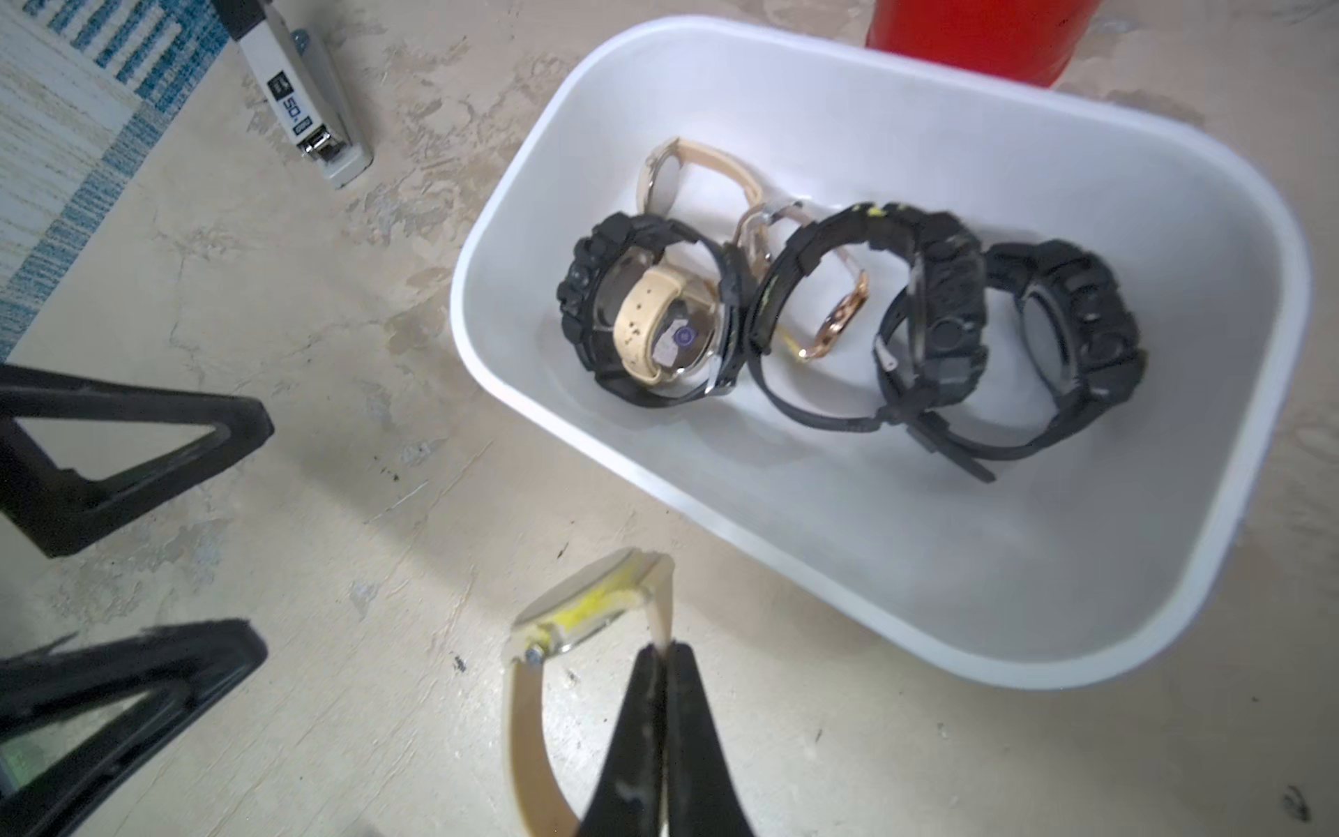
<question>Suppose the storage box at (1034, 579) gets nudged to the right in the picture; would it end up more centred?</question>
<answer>no</answer>
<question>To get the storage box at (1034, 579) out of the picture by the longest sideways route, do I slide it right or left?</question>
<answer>left</answer>
